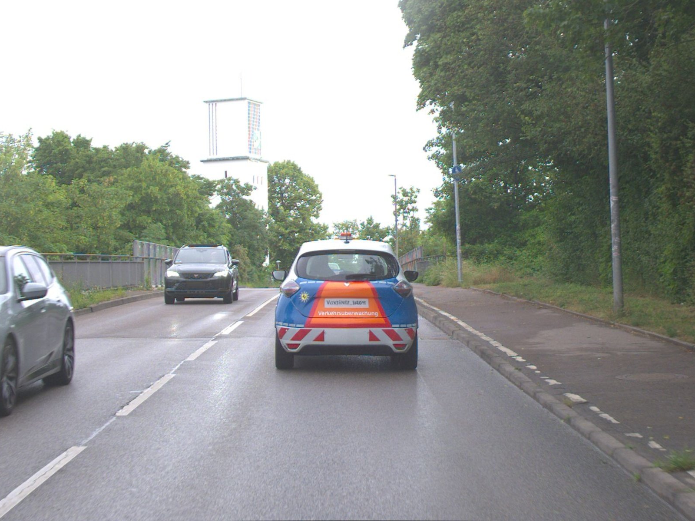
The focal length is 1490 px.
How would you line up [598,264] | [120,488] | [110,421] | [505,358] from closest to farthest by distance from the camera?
[120,488] < [110,421] < [505,358] < [598,264]

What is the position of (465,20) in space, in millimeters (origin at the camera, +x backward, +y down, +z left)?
(-38697, -6217, -3079)

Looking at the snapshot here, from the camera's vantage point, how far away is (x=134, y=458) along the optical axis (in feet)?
34.4

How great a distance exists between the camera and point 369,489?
9.20 metres

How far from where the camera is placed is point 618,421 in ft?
39.8

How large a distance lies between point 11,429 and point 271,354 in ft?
26.9

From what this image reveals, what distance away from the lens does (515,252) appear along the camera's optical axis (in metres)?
63.0

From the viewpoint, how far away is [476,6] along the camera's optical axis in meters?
39.3

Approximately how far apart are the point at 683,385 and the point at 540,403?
5.12 feet

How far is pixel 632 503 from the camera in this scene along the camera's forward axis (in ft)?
28.8

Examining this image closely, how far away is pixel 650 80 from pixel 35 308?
1495 centimetres

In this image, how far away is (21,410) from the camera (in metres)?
13.7

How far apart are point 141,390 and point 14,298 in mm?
1880

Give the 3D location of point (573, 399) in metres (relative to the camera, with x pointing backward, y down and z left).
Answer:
(-13.94, 1.29, -2.11)

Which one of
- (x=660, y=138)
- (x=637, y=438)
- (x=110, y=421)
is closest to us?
(x=637, y=438)

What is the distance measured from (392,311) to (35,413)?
15.8ft

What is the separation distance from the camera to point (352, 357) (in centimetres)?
1696

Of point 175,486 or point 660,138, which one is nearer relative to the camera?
point 175,486

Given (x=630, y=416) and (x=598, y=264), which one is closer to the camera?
(x=630, y=416)

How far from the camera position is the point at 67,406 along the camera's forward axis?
1389 cm

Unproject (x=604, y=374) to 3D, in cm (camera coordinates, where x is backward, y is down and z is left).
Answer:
(-1622, 124, -280)

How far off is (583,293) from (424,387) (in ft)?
57.9
